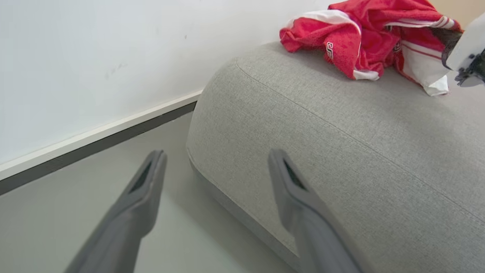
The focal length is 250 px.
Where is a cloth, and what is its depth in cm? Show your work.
Position in the image: (371, 32)
Endpoints: (302, 14), (443, 44)
Span in pixels = sqrt((443 - 302)^2 + (44 - 14)^2) = 144 px
True span ≈ 21.1 cm
Depth = focal length * true span / span in pixels = 250 * 21.1 / 144 = 36.6 cm
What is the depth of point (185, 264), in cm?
48.0
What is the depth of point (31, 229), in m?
0.45
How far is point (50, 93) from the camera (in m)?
0.46
